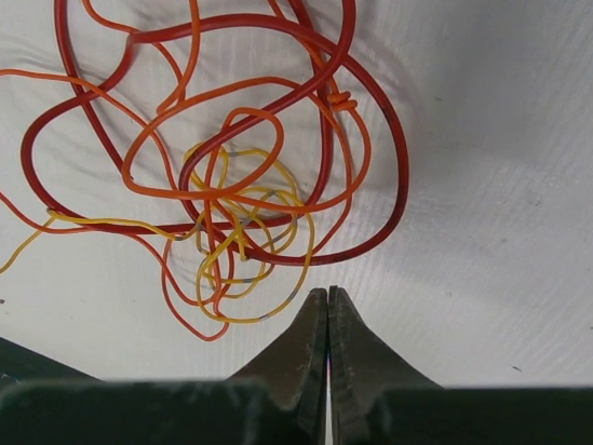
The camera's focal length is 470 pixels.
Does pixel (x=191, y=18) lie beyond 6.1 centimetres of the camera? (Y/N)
Y.

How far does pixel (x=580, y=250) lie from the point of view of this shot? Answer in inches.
About 5.6 inches.

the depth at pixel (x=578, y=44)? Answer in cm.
About 11.0 centimetres.

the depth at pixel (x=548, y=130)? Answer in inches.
About 4.9 inches.

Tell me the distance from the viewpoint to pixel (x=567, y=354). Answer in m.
About 0.169 metres.

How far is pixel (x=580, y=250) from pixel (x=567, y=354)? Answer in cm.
About 5.2 centimetres.

